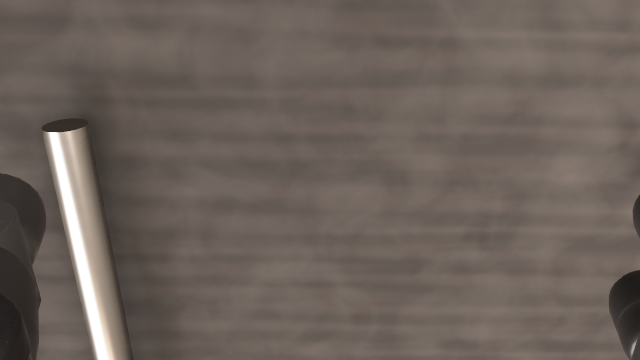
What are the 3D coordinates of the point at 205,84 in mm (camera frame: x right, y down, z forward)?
(-75, -63, 380)

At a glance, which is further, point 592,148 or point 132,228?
point 132,228

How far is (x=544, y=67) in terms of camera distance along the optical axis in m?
0.378

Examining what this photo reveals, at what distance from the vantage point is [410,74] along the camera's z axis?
0.379m

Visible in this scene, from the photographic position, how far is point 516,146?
40.3 cm

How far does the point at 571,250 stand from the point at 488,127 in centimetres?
12.8

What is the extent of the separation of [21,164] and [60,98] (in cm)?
6.1

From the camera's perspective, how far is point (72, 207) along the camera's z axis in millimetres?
379

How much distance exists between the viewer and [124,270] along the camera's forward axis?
448 millimetres

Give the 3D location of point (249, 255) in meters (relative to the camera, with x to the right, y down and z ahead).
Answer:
(-0.054, 0.058, 0.443)

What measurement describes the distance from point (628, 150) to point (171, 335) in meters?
0.377

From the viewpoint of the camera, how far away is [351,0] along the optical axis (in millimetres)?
357

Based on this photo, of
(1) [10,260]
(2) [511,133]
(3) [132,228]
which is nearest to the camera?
(1) [10,260]

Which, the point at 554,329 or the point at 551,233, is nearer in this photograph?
the point at 551,233

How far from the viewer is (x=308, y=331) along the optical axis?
0.478 m

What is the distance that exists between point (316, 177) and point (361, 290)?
0.107 metres

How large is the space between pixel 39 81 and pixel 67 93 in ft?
0.061

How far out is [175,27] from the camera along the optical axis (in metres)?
0.363

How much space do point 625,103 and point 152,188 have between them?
332 mm

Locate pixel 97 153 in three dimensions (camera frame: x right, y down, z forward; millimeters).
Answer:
(-155, -18, 402)

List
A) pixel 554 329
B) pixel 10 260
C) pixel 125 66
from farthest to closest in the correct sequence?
1. pixel 554 329
2. pixel 125 66
3. pixel 10 260

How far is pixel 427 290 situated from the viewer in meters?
0.460

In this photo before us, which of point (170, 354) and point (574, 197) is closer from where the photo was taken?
point (574, 197)
